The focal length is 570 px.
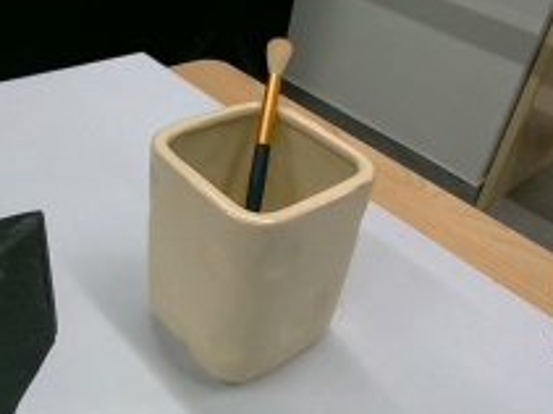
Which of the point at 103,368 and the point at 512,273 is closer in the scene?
the point at 103,368

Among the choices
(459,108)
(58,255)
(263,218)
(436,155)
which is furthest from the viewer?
(436,155)

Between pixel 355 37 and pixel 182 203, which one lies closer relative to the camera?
pixel 182 203

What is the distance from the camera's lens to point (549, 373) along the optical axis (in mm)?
315

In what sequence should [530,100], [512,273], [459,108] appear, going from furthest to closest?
[459,108] → [530,100] → [512,273]

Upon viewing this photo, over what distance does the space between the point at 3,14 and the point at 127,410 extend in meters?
1.017

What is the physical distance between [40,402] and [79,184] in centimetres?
17.2

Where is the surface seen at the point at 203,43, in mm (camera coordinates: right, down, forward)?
(-188, -419, 1446)

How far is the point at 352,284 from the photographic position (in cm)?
35.0

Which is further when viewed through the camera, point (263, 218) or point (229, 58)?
point (229, 58)

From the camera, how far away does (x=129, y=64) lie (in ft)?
1.824

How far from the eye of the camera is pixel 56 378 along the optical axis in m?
0.267

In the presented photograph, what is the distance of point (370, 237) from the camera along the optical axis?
1.281ft

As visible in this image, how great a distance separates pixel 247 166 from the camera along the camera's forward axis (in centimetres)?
30.4

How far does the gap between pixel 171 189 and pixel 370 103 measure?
1509 mm

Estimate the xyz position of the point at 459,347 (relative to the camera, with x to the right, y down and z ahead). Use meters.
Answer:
(0.102, 0.078, 0.322)

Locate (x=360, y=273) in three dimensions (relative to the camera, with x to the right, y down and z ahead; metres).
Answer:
(0.052, 0.042, 0.359)

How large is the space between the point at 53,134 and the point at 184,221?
0.806 feet

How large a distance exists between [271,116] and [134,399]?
149mm

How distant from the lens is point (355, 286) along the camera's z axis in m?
0.348

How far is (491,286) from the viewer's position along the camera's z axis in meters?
0.366

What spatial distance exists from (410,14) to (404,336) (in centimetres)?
133.0

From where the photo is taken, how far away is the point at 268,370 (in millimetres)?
289
